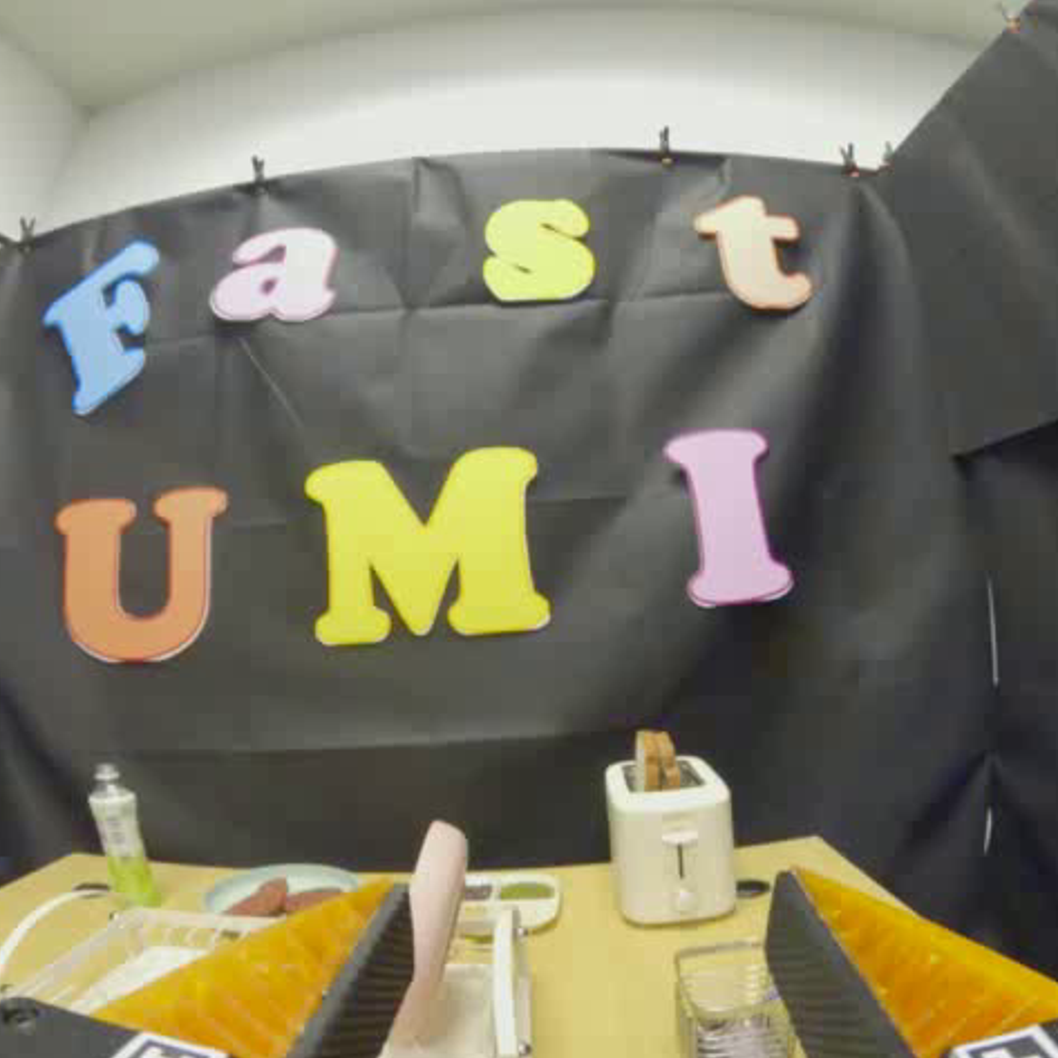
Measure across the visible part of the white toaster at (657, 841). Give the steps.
Real span ≈ 12.5 cm
Endpoints: (608, 845), (731, 835)
Span in the image = √((731 − 608)² + (845 − 835)²) = 123 px
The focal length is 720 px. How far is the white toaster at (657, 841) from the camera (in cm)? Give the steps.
Distance from the camera = focal length × real span ÷ span in the image = 720 × 12.5 ÷ 123 = 73.2 cm
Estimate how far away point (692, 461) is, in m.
1.062
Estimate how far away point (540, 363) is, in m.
1.061
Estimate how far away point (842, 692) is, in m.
1.060
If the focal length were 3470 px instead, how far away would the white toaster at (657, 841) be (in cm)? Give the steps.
Distance from the camera = focal length × real span ÷ span in the image = 3470 × 12.5 ÷ 123 = 352.6 cm
